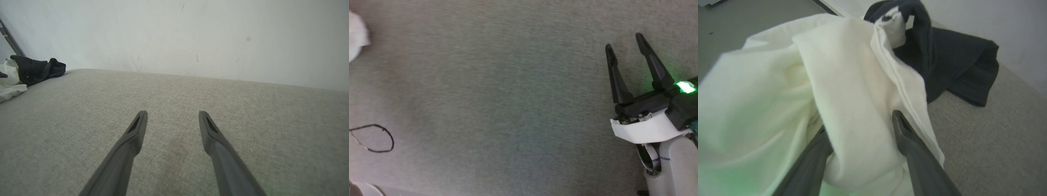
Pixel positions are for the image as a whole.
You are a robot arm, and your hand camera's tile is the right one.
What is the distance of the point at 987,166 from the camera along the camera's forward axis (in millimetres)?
139

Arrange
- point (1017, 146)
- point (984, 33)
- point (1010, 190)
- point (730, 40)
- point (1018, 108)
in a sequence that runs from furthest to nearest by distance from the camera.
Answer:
point (730, 40), point (984, 33), point (1018, 108), point (1017, 146), point (1010, 190)

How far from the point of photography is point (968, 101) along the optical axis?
0.579 ft

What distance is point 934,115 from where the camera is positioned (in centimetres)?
16.4

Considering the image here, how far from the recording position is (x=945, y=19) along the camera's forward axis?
32.3 cm

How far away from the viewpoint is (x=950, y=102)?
0.173m

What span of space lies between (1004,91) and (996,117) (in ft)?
0.175

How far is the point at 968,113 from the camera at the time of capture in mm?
166

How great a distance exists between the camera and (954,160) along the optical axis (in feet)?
0.462

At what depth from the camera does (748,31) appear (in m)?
0.756

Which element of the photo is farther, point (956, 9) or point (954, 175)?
point (956, 9)

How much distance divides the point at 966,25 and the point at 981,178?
324 mm

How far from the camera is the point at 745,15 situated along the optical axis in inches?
32.08

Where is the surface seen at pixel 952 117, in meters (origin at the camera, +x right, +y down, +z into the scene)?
(0.100, 0.016, 0.164)

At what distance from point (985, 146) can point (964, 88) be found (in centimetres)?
7.9

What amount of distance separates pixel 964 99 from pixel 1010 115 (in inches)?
2.59

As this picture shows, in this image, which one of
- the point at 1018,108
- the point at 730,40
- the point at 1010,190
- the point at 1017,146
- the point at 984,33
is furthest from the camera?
the point at 730,40

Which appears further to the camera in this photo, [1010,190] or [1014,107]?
[1014,107]

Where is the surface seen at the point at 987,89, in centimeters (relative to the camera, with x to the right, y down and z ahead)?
(16.5, -2.0, 18.4)

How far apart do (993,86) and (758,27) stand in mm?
1130

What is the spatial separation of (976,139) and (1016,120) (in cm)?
7.4

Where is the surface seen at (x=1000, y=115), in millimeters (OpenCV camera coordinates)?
(169, 15, 168)

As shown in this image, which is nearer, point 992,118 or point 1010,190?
point 1010,190
